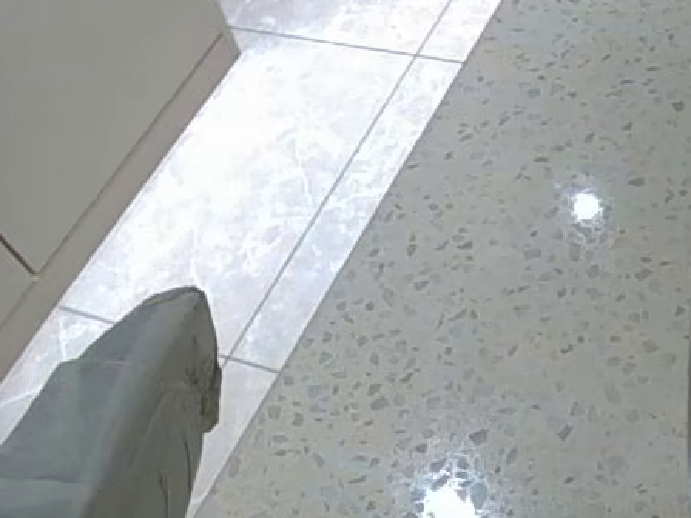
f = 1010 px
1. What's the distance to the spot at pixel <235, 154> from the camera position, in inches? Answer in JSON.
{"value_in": 64.4}
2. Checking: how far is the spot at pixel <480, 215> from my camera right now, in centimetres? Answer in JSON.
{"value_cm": 28.0}
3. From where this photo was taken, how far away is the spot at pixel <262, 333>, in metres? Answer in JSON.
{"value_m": 1.383}
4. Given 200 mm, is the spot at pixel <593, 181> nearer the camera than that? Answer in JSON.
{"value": false}
